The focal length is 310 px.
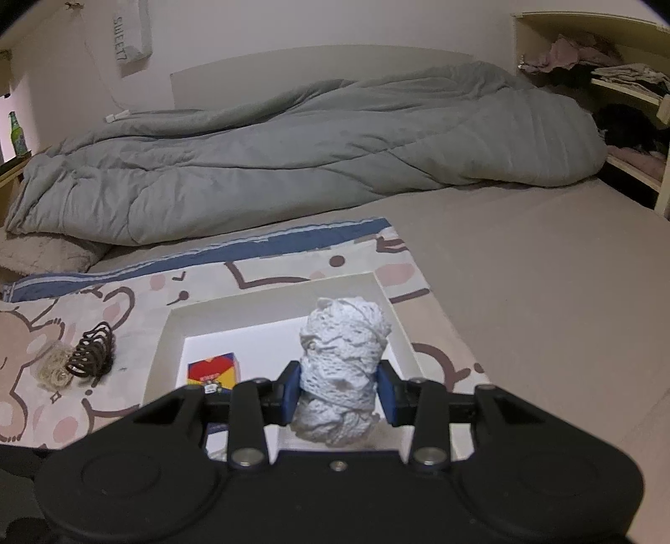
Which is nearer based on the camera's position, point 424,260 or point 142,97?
point 424,260

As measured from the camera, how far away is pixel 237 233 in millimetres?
626

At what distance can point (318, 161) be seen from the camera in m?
0.629

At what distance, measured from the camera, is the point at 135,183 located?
0.600 m

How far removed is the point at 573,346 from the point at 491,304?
13.4 cm

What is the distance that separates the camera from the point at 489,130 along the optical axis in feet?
2.202

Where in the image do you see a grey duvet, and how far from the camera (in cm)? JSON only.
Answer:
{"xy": [293, 159], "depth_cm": 62.4}

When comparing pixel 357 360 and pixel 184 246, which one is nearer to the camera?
pixel 357 360

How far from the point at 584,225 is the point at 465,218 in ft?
1.000

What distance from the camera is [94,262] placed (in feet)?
1.980

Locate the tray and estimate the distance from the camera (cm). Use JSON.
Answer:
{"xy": [277, 293], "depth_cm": 37.8}

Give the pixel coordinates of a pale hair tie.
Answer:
(52, 368)

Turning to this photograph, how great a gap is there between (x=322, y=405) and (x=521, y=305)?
0.377 m

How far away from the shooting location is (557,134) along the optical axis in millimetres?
668

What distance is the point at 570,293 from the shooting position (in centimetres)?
39.5

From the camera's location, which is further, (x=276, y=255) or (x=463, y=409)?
(x=276, y=255)

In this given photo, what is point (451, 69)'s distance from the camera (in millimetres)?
804

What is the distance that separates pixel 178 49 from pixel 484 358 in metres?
1.272

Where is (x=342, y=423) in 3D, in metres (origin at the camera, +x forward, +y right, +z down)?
(0.122, 0.000, 0.055)

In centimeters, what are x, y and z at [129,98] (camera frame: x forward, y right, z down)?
(80.5, -80.5, -72.6)
